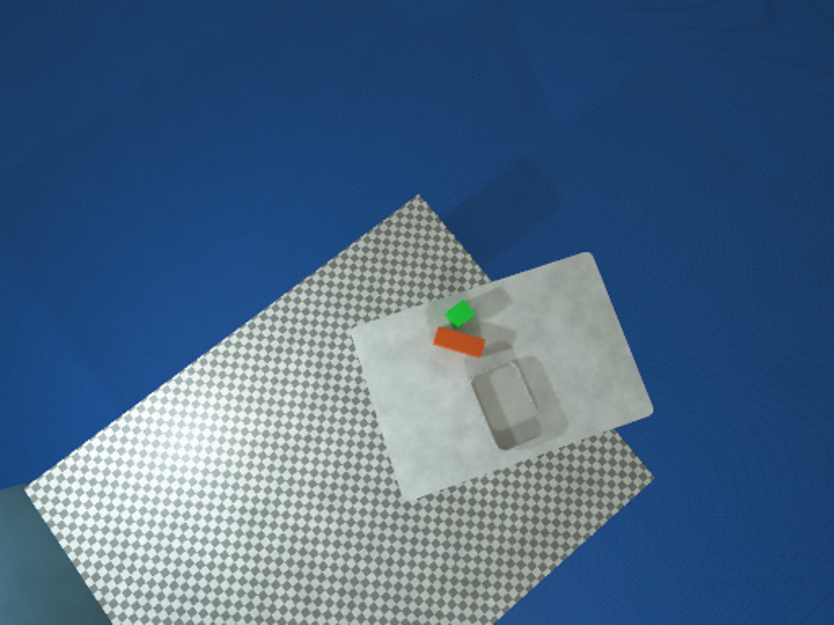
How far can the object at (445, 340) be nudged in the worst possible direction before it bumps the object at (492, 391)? 30 mm
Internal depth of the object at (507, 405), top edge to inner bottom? 24 mm
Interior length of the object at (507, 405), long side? 170 mm
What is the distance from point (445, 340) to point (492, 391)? 156 mm
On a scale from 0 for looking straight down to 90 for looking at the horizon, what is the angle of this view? 9 deg
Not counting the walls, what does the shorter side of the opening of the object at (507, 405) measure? 107 mm
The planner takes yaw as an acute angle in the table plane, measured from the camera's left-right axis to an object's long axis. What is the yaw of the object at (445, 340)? 16 deg
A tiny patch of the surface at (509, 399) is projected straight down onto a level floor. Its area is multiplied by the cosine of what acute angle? 0 deg
